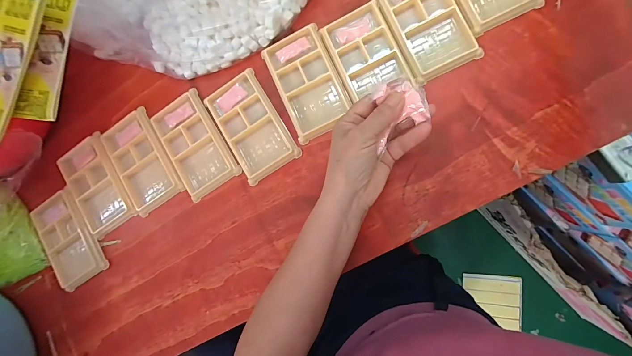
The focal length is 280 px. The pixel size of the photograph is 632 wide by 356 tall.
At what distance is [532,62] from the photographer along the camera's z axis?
1.063 ft

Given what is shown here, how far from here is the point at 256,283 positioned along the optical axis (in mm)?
376

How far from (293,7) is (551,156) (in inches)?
13.73

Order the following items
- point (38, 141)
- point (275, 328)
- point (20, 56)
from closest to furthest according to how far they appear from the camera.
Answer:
point (275, 328) → point (20, 56) → point (38, 141)

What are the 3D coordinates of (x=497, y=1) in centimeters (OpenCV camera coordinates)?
(21.9, -21.3, 34.2)

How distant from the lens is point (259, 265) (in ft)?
1.217

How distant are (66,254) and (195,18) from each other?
376mm

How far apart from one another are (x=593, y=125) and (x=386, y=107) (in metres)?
0.241

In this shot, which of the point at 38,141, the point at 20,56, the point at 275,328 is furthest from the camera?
the point at 38,141

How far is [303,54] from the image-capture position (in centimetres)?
36.5

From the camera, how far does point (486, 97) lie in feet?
1.089

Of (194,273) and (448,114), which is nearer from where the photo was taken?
(448,114)

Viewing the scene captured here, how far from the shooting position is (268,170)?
14.55 inches

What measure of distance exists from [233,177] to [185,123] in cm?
10.0

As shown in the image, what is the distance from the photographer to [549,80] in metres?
0.320

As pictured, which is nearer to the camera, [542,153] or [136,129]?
[542,153]

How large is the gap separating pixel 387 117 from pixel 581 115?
230mm

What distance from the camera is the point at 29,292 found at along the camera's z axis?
0.416 meters

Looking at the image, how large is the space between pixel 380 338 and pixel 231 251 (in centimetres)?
21.0

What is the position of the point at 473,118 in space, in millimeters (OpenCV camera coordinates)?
(185, -70, 333)

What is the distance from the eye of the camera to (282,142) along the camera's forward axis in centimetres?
37.4

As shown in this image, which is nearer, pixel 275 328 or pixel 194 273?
pixel 275 328

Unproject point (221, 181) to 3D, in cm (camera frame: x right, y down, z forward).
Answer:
(-12.7, 0.5, 38.2)
